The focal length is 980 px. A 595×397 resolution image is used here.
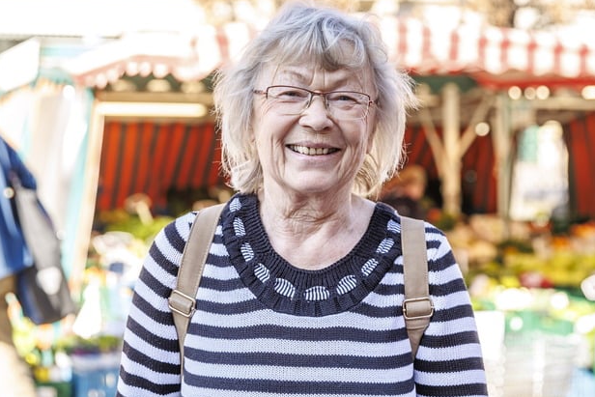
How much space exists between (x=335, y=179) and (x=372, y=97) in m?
0.17

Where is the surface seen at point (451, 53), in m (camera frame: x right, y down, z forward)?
(1.20, -1.13, 7.70)

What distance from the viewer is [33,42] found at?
648cm

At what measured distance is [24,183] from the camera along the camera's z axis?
4889mm

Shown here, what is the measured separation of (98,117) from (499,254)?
14.0 ft

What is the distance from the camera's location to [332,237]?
1.82 meters

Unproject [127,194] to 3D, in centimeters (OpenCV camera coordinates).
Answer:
(-253, -6, 1473)

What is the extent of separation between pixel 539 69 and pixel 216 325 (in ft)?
22.2

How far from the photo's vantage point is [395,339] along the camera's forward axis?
66.5 inches

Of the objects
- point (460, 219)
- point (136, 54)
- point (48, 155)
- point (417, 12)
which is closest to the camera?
point (136, 54)

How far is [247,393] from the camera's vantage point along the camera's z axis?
1665 mm

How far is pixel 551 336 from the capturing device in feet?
19.5

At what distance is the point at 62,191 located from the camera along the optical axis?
853cm

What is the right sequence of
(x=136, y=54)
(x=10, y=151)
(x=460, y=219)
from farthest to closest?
(x=460, y=219), (x=136, y=54), (x=10, y=151)

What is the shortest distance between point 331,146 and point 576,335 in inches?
229

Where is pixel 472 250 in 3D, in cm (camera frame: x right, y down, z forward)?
(176, 52, 983)

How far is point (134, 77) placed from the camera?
8.43m

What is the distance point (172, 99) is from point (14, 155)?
4.72 metres

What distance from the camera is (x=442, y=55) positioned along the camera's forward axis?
25.2 feet

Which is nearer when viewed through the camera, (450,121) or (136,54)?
(136,54)

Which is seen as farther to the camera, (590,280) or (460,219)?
(460,219)

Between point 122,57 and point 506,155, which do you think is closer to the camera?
point 122,57

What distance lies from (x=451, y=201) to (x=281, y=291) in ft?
28.8
